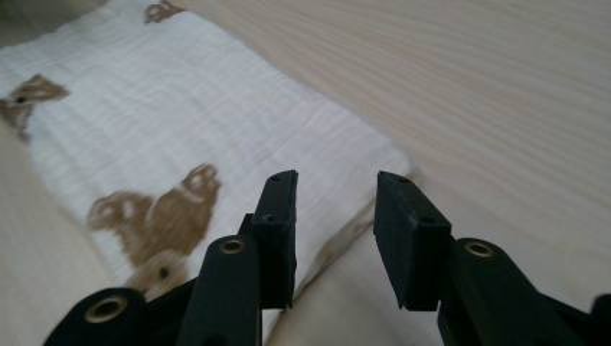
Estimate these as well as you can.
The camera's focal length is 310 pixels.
Q1. As seen in the photo, which lies farther from the camera: the spot at pixel column 398, row 77 or the spot at pixel column 528, row 276?
A1. The spot at pixel column 398, row 77.

Q2. What's the camera depth reading for the spot at pixel column 577, row 127, in inches?
A2. 6.9 inches.

Q3. Compared with the spot at pixel column 418, row 290, is the spot at pixel column 154, row 111 closer to the camera? Return a boolean.
A3. False

Q4. From where this photo was taken, how far away is the spot at pixel column 147, row 196, in inches?
A4. 6.7 inches.

Q5. So how far away from us is the spot at pixel column 67, row 120 in this picture, in inches?
A5. 8.2 inches.

